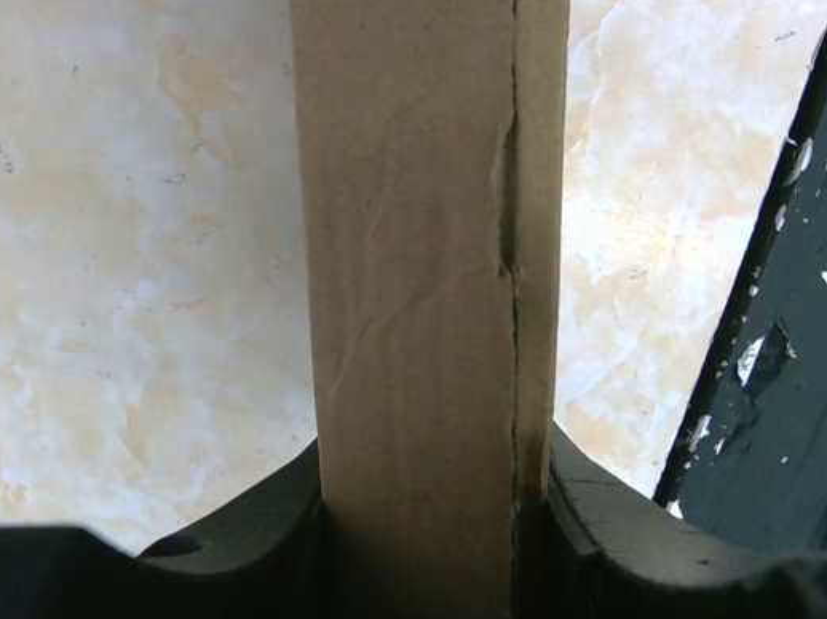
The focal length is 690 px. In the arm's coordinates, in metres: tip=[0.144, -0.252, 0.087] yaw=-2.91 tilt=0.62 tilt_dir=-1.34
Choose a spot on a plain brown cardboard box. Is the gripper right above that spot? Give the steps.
Plain brown cardboard box: pixel (430, 24)
Spot straight below the gripper: (443, 416)
Offset right in the picture ≈ -0.002 m
Offset up in the picture ≈ 0.069 m
Picture right, in the arm's axes = (cos(yaw), sin(yaw)) = (cos(-2.91), sin(-2.91)) = (-0.973, -0.230)
Picture up, in the arm's axes = (-sin(yaw), cos(yaw)) = (0.230, -0.973)
Move = offset right * picture right + offset up * picture up = -0.002 * (-0.973, -0.230) + 0.069 * (0.230, -0.973) = (0.018, -0.067) m
Target = tip + move = (0.144, -0.252) + (0.018, -0.067) = (0.162, -0.319) m
Length of the move = sqrt(0.018^2 + (-0.067)^2) = 0.069 m
Lined up (within 0.02 m)? 0.069 >= 0.02, so no
